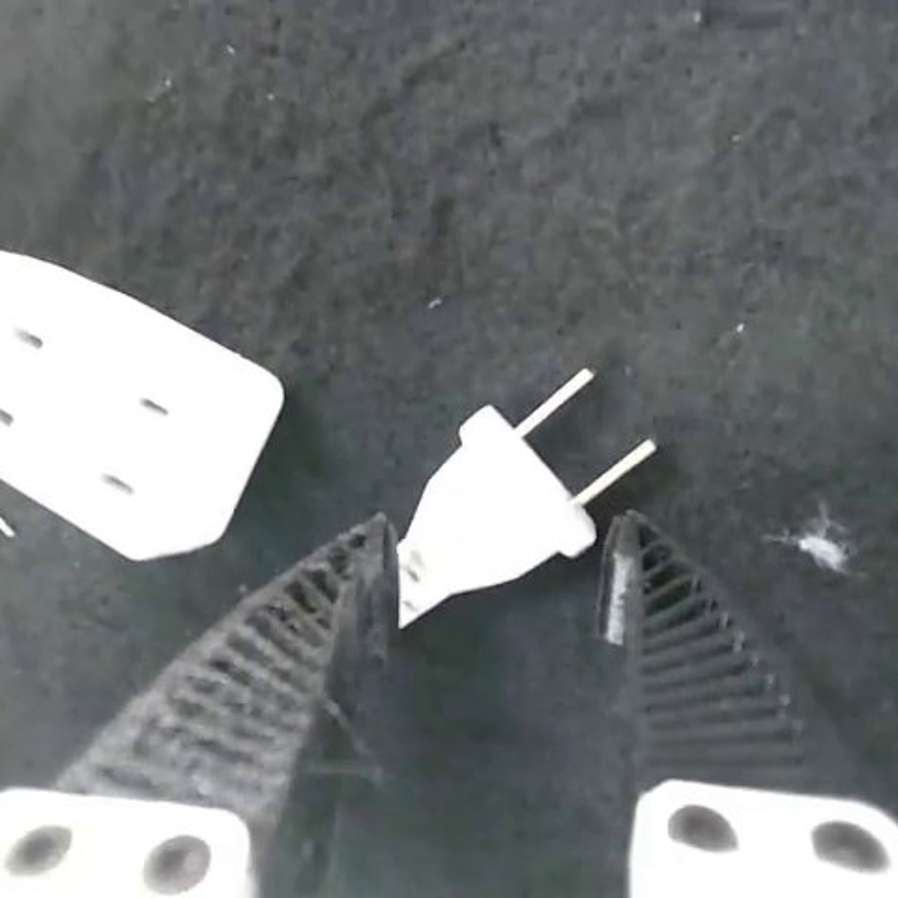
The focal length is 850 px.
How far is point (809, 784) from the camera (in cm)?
8.1
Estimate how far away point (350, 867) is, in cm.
13.9
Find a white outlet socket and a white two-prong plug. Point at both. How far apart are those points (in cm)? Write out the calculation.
White outlet socket: at (88, 403), depth ≈ 11.8 cm
White two-prong plug: at (491, 509), depth ≈ 11.6 cm
Difference in the image plane ≈ 5.8 cm
Depth difference = 11.8 - 11.6 = 0.2 cm
Distance = sqrt(difference in the image plane^2 + depth difference^2) = sqrt(5.8^2 + 0.2^2) = 5.8 cm
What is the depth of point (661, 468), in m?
0.120
